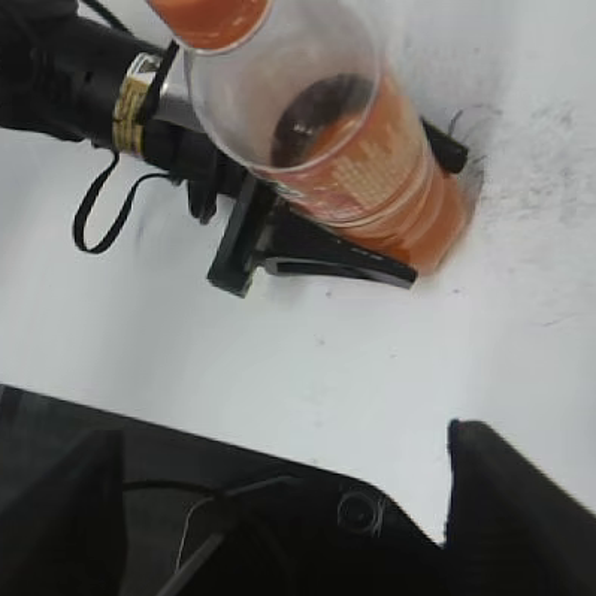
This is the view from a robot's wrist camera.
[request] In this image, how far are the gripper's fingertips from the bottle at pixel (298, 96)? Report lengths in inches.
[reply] Estimated at 4.8 inches.
